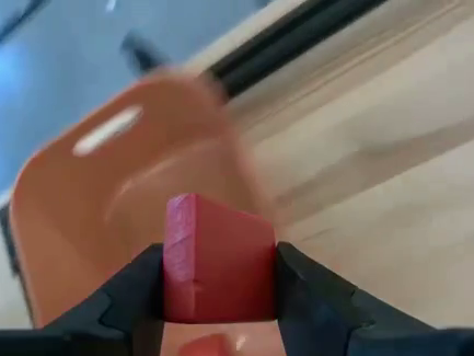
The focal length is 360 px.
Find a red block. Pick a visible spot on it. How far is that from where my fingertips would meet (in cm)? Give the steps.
Where the fingertips would meet: pixel (219, 262), depth ≈ 11.0 cm
Red block: pixel (219, 239), depth ≈ 8.9 cm
Forward = object depth − fingertip depth = 8.9 − 11.0 = -2.1 cm
Right of the fingertips ≈ -0.2 cm
Down from the fingertips ≈ -0.9 cm
Distance = √(forward² + right² + down²) = √((-2.1)² + (-0.2)² + (-0.9)²) = 2.3 cm
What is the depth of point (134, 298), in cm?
7.1
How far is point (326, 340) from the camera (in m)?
0.069
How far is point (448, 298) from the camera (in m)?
0.187
